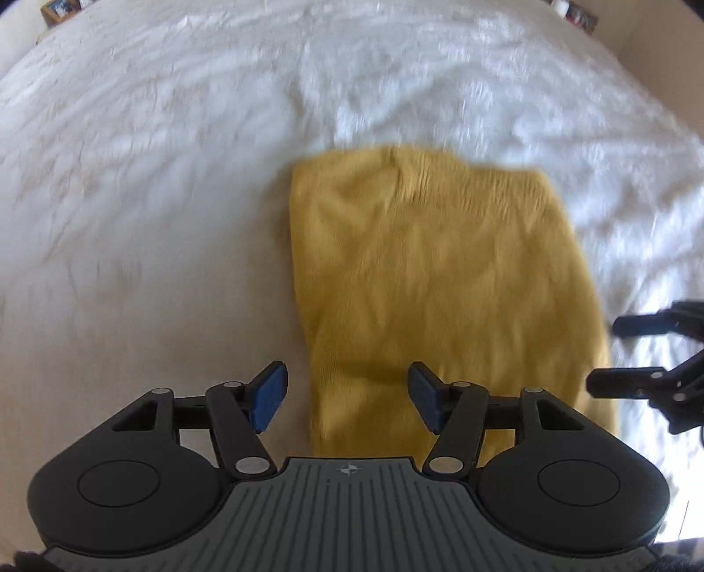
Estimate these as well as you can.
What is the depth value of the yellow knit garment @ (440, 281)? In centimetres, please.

20.6 centimetres

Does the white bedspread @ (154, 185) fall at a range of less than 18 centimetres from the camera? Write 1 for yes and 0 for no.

0

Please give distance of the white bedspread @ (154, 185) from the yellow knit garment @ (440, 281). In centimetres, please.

24.6 centimetres

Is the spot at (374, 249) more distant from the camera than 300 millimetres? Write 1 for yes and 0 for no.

0

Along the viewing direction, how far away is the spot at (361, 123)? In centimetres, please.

28.9 centimetres

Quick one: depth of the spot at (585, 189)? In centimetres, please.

29.7 centimetres

